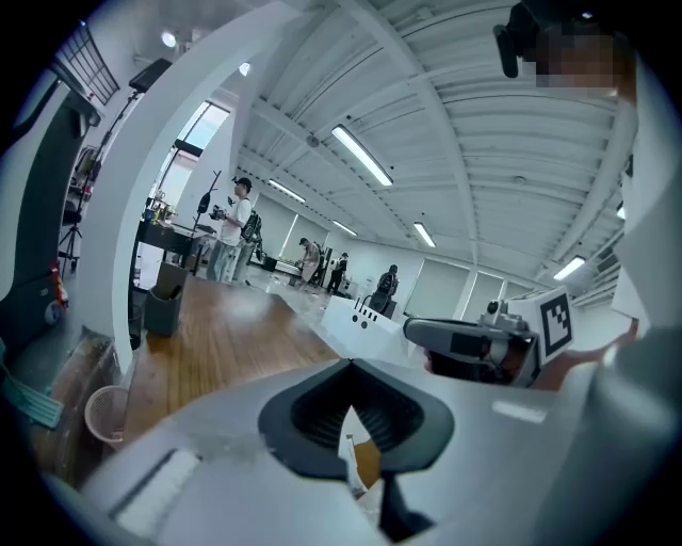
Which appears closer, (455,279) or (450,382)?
(450,382)

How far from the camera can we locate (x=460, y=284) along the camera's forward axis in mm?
3799

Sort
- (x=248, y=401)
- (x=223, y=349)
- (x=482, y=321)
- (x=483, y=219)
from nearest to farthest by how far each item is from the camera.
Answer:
(x=248, y=401) → (x=482, y=321) → (x=223, y=349) → (x=483, y=219)

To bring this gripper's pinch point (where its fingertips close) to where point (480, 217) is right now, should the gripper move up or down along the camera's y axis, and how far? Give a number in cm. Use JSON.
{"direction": "up", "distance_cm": 110.5}

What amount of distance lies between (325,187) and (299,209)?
1277mm

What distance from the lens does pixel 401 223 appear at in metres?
3.929

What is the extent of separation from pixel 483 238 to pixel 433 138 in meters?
2.521

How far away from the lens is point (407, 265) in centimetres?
448.1

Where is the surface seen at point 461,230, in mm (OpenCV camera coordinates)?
(2569, -990, 2987)

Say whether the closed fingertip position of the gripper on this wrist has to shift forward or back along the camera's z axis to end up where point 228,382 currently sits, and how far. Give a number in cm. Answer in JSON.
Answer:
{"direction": "forward", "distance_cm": 15.1}

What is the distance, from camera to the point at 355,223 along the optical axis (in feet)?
15.477

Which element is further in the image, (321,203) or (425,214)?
(321,203)

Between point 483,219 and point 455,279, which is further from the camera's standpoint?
point 455,279

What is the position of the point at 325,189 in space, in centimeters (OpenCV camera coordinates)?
(-48.1, -227.0, 388.3)

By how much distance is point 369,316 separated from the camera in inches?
88.11

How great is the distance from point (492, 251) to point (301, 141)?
448.0 cm

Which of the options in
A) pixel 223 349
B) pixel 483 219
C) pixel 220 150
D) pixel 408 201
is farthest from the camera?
pixel 220 150

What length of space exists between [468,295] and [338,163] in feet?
14.264

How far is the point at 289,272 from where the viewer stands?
16.111 ft

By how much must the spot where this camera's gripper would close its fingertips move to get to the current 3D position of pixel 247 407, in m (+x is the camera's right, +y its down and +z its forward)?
(-0.050, 0.004, -0.058)

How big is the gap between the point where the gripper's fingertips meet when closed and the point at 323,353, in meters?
0.508

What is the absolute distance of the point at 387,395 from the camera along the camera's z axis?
0.069m

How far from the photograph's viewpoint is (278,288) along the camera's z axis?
3.727 m

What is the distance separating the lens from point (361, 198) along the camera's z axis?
3658 millimetres

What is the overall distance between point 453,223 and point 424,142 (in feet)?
6.441

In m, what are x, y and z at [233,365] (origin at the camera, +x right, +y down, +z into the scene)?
(-0.265, 0.215, 0.314)

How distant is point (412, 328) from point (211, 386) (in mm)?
379
